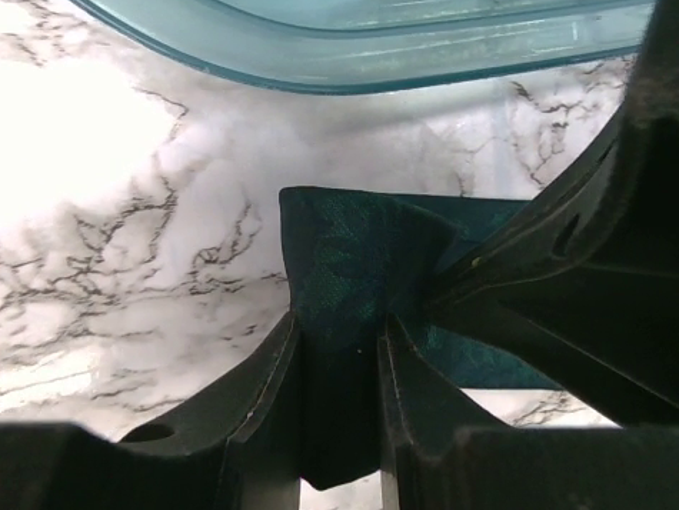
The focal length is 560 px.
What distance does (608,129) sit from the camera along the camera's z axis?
0.108m

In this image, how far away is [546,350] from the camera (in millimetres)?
144

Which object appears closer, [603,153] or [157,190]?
[603,153]

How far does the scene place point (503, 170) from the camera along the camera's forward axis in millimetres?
210

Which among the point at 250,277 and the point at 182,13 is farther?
the point at 250,277

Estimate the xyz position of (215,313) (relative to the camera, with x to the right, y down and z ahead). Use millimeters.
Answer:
(-42, 20, 190)

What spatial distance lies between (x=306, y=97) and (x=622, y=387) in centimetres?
12.8

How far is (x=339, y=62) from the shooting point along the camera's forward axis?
0.359 feet

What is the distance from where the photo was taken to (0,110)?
165 mm

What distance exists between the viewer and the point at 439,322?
0.164 meters

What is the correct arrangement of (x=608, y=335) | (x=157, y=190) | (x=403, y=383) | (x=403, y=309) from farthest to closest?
1. (x=157, y=190)
2. (x=403, y=309)
3. (x=608, y=335)
4. (x=403, y=383)

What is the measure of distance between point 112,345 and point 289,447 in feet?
0.301

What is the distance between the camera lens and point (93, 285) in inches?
7.04

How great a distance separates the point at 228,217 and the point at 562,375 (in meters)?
0.113

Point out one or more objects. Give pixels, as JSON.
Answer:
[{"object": "tie", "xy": [349, 293]}]

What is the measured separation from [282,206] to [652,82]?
0.093 meters

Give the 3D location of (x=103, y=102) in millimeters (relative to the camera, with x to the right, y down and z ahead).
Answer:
(-71, -46, 171)

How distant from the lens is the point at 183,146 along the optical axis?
0.588 ft
